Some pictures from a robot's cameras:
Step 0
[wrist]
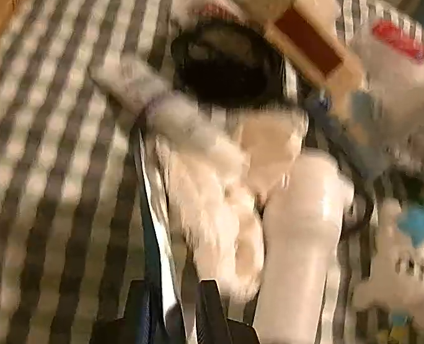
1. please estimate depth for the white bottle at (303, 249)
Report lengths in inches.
7.1 inches
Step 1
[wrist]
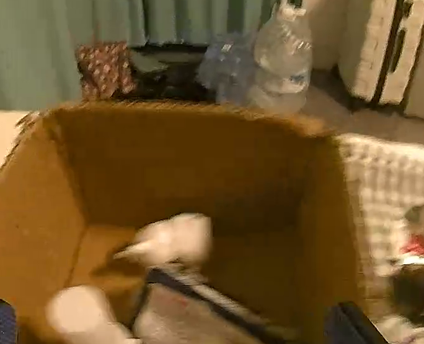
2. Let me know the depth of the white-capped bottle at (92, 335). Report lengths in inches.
7.9 inches
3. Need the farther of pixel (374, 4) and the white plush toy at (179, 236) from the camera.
Pixel (374, 4)
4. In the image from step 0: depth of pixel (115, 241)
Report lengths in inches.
7.9 inches
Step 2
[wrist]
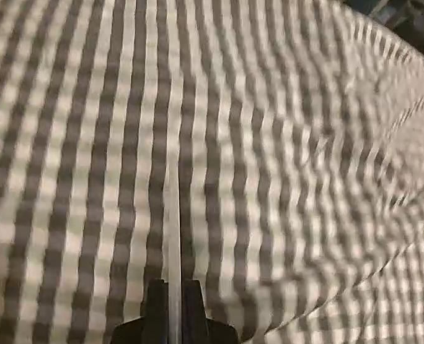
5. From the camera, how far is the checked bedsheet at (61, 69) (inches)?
9.6 inches
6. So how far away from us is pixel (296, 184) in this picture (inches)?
11.1 inches
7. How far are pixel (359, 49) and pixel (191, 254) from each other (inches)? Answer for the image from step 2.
12.3 inches
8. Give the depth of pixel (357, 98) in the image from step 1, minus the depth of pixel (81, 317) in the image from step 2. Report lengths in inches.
58.2 inches
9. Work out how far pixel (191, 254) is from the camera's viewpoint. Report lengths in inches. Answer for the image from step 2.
8.5 inches
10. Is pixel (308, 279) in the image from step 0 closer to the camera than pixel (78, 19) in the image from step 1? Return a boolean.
True
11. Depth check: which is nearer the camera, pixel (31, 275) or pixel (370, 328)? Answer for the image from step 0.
Pixel (31, 275)
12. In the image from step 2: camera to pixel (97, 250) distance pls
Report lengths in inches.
7.7 inches
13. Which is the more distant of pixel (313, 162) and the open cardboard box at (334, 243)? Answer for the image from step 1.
Pixel (313, 162)
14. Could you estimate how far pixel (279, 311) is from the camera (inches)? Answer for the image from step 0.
6.7 inches
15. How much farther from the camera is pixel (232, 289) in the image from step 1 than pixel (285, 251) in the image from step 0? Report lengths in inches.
5.0 inches
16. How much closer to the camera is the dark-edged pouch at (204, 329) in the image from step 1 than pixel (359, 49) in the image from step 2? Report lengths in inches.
5.4 inches
